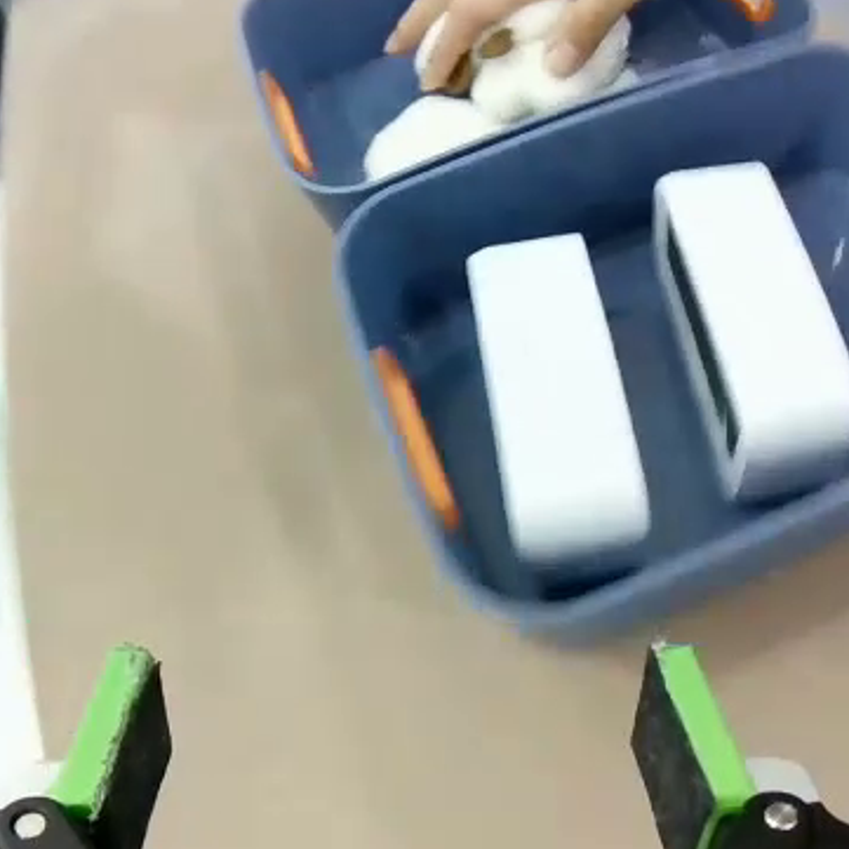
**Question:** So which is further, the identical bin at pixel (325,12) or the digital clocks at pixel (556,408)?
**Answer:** identical bin

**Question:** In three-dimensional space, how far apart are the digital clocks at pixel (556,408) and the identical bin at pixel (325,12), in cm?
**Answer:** 31.8

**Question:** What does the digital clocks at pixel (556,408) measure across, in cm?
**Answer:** 5.0

